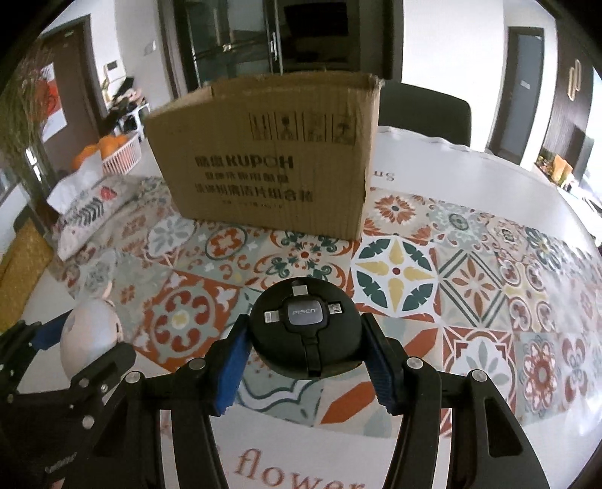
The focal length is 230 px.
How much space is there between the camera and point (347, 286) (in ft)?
0.671

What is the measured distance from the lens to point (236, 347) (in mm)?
87

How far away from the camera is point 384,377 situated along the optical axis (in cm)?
7.3

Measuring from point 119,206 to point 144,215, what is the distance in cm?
9.8

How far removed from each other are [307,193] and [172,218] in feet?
0.685

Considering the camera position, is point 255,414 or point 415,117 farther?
point 415,117

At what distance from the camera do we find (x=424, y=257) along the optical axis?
0.220m

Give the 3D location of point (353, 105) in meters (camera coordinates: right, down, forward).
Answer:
(0.033, -0.103, 0.129)

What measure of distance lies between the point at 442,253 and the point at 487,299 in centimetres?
7.3

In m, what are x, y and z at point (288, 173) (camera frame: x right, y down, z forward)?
(-0.014, -0.073, 0.190)

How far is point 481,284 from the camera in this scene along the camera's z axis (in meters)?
0.191

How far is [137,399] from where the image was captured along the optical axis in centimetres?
5.0

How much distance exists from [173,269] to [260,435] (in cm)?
19.0

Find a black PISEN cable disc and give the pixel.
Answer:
[305, 331]

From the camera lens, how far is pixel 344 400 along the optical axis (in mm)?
142

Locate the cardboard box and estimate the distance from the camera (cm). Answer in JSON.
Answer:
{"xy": [271, 151], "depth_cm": 17.4}

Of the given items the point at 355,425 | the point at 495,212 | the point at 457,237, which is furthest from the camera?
the point at 495,212

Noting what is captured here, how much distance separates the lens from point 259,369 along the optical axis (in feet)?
0.527

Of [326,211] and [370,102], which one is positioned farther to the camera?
[326,211]
